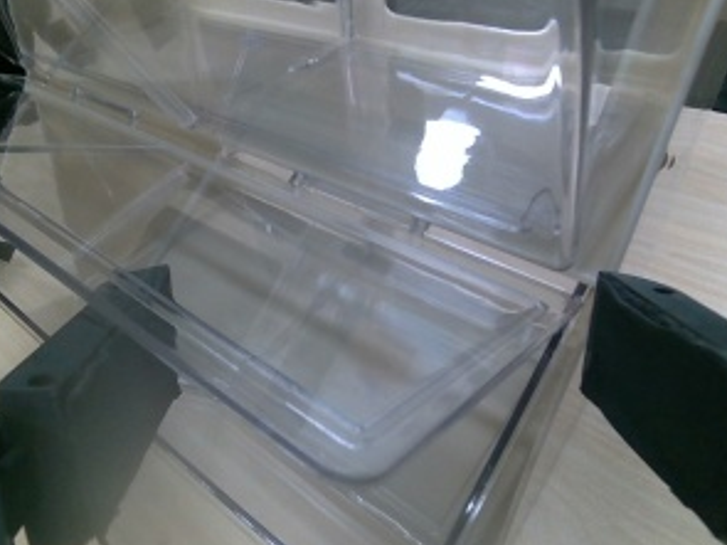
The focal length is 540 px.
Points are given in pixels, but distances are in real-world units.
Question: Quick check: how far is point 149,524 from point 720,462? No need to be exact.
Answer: 21 cm

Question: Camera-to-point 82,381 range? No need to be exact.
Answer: 7 cm

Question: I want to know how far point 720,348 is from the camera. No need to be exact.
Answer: 7 cm

